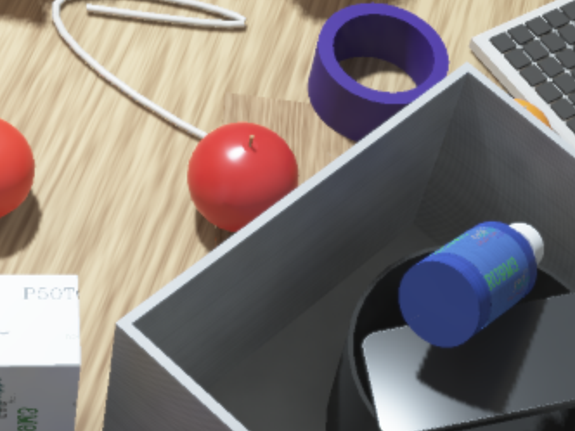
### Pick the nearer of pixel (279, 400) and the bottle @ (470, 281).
bottle @ (470, 281)

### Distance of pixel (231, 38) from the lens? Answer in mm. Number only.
1249

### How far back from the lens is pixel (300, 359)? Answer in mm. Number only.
1083

